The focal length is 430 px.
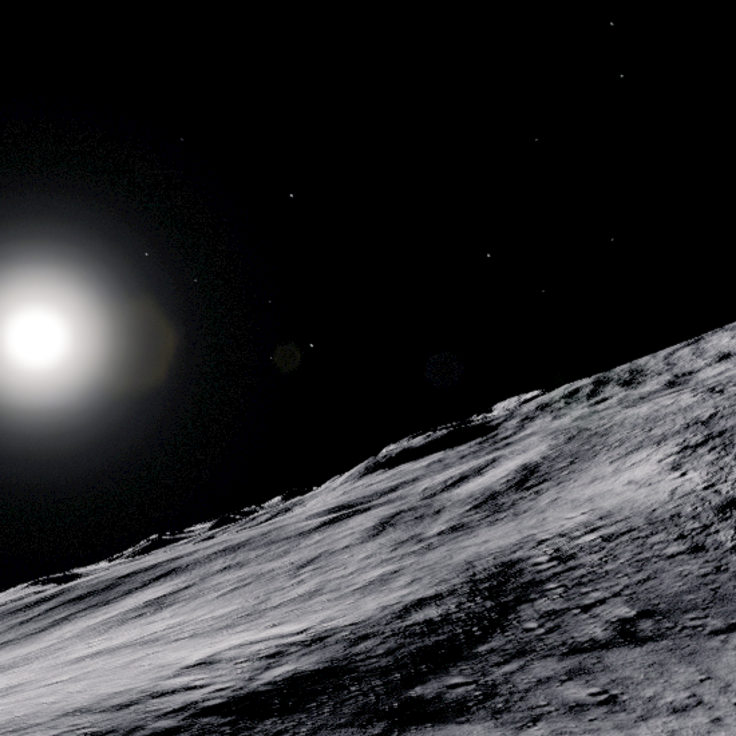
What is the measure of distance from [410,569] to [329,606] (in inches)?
259

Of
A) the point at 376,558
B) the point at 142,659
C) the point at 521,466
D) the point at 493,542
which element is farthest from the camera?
the point at 521,466

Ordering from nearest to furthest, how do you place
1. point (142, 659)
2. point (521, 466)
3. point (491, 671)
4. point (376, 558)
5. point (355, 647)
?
point (491, 671) → point (355, 647) → point (142, 659) → point (376, 558) → point (521, 466)

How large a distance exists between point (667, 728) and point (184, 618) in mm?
34955

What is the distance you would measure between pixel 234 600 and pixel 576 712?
32384 millimetres

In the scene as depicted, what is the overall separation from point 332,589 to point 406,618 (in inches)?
435

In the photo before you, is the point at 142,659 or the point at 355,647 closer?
the point at 355,647

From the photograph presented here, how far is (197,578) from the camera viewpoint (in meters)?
59.2

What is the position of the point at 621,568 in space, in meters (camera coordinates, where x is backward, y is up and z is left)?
(-20.18, -9.29, -11.62)

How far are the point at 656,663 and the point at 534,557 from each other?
12437mm

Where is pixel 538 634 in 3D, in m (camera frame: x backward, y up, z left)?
(-15.93, -9.82, -6.19)

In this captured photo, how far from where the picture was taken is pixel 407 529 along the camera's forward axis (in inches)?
1827

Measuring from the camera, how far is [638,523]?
25.4 meters

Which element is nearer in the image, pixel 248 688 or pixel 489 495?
pixel 248 688

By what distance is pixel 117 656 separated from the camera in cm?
2517

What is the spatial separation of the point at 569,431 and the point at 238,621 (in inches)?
2726

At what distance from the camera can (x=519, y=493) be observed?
4696 cm

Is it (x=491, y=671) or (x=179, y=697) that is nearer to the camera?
(x=491, y=671)

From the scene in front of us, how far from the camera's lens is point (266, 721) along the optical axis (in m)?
12.9

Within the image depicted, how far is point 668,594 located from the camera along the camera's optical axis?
16563mm

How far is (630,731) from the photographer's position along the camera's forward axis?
10197 millimetres

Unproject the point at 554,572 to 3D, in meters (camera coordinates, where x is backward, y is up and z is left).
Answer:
(-21.86, -10.32, -9.30)

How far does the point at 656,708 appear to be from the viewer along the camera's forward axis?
10.8 metres
